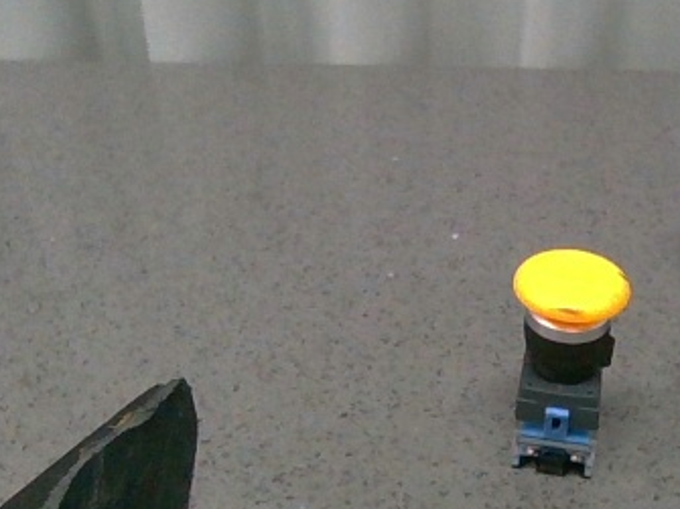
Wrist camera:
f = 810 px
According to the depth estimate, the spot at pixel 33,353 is 36.8 cm from the camera.
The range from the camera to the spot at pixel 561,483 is 28.2 cm.
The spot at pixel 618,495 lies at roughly 27.5 cm from the camera.
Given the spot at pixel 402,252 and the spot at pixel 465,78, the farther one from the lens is the spot at pixel 465,78.
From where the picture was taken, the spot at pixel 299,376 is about 34.3 cm away.
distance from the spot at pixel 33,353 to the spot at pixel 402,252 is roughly 17.8 cm
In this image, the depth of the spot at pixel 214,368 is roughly 35.1 cm.
